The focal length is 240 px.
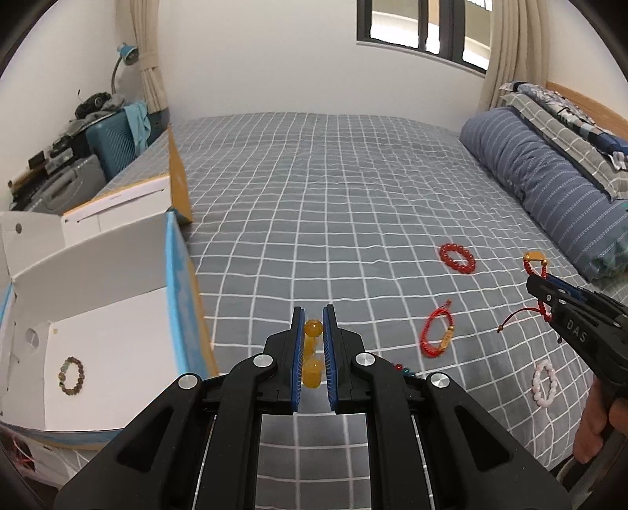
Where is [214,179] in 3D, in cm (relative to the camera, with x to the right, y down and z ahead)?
(-26.9, -21.5, 60.4)

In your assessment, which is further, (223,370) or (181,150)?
(181,150)

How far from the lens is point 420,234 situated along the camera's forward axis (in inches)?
16.83

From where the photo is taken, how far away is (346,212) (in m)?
0.478

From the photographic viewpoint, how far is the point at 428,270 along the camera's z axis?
1.154 feet

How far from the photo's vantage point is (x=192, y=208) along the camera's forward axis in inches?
19.36

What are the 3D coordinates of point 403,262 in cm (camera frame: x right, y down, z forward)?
(14.5, 0.8, 36.7)

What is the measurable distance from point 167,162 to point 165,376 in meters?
0.798

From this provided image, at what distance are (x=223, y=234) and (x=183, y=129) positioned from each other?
899mm

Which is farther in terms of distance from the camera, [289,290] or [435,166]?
[435,166]

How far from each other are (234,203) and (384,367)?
0.502 m

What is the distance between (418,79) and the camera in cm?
84.3

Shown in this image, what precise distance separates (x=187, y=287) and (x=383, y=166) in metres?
0.657

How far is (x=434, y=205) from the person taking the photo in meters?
0.525

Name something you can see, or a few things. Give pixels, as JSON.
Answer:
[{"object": "open white box", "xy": [109, 345]}, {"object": "pink bead bracelet", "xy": [544, 382]}, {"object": "yellow bead bracelet", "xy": [313, 345]}, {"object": "red bead bracelet", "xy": [457, 258]}, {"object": "teal case", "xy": [109, 141]}, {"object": "red cord bracelet", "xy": [435, 333]}]

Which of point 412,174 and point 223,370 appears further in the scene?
point 412,174

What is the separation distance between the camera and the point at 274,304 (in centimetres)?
30.1

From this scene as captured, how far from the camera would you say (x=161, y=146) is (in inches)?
32.71
